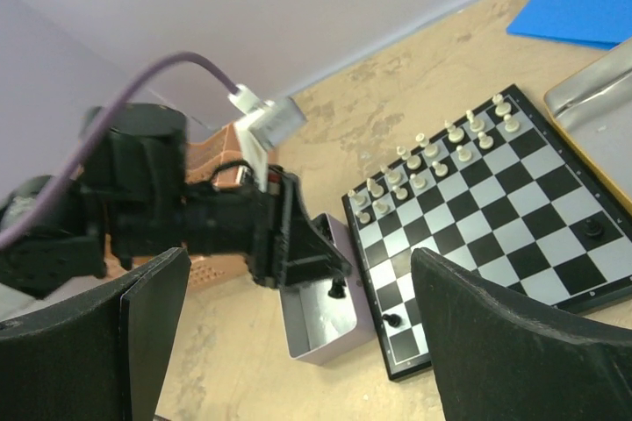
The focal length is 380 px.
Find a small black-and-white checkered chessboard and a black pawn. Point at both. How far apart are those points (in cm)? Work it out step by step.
Small black-and-white checkered chessboard: pixel (499, 214), depth ≈ 42.3 cm
Black pawn: pixel (392, 319), depth ≈ 45.3 cm
Gap across the image ≈ 16.8 cm
Depth gap = 45.3 − 42.3 = 3.0 cm
Straight-line distance = √(gap across the image² + depth gap²) = √(16.8² + 3.0²) = 17.1 cm
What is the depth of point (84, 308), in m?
0.09
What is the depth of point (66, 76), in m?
0.85
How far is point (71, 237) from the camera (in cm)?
26.3
